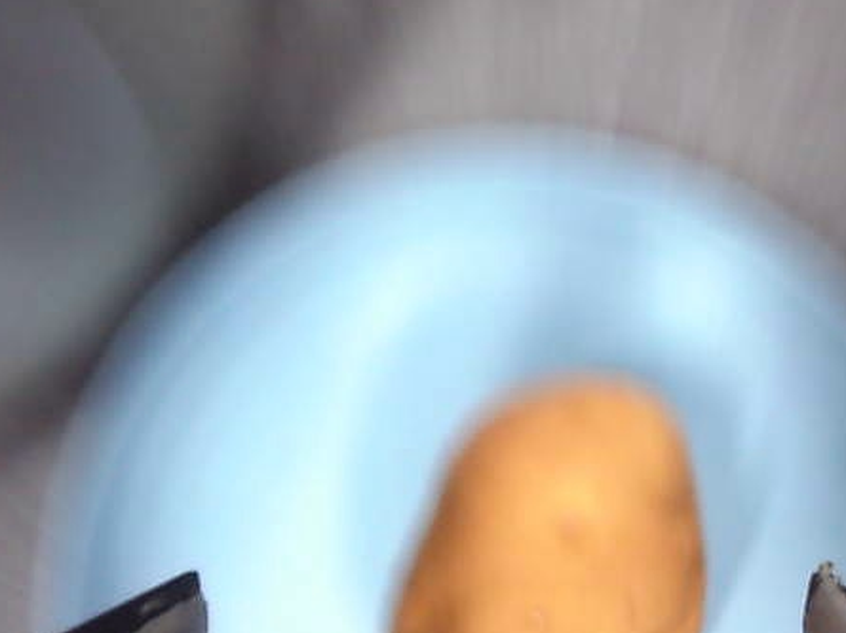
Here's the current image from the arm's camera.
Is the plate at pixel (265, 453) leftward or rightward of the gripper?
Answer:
Left.
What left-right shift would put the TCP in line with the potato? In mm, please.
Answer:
8mm to the right.
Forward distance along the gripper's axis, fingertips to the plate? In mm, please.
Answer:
88mm.
